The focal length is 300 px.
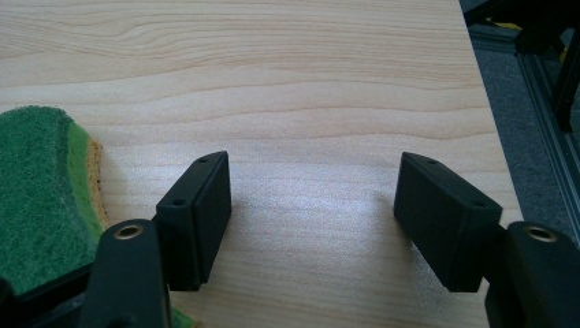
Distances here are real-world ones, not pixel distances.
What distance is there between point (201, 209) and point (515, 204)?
114 millimetres

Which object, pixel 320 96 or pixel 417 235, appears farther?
pixel 320 96

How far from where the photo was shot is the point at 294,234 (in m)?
0.106

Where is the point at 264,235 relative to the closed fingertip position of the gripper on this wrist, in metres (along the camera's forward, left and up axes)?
(-0.007, 0.018, -0.019)

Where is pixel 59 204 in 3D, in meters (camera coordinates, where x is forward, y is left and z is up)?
(0.082, 0.064, -0.011)

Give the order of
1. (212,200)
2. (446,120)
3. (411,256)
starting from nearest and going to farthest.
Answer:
(212,200) < (411,256) < (446,120)

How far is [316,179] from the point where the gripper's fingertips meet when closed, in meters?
0.003

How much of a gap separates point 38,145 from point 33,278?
41 millimetres

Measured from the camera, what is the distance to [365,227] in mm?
107

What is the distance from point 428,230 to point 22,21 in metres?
0.218

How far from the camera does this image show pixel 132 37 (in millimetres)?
153

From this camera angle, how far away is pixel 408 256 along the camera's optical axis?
0.336ft

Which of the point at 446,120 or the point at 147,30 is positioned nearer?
the point at 446,120

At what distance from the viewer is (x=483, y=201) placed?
65 millimetres

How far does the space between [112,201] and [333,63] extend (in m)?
0.113

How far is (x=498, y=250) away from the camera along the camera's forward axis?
0.063 meters

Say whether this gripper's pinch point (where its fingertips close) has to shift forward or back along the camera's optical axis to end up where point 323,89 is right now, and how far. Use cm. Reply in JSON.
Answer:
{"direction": "forward", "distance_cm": 2.4}

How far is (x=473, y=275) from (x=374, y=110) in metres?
0.081

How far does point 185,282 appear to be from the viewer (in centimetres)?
6.8

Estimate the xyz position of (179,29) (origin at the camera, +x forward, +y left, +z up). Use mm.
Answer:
(156, 58, 71)

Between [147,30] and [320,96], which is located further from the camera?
[147,30]

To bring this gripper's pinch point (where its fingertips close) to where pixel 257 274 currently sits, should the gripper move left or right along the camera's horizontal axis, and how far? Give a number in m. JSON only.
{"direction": "left", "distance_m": 0.019}

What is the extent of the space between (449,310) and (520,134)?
1062 millimetres

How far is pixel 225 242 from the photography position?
0.342 ft

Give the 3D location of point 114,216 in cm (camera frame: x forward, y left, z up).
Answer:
(10.7, 6.4, -1.9)

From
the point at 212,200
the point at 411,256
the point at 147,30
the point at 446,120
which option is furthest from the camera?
the point at 147,30

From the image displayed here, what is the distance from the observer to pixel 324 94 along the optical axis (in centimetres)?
13.5
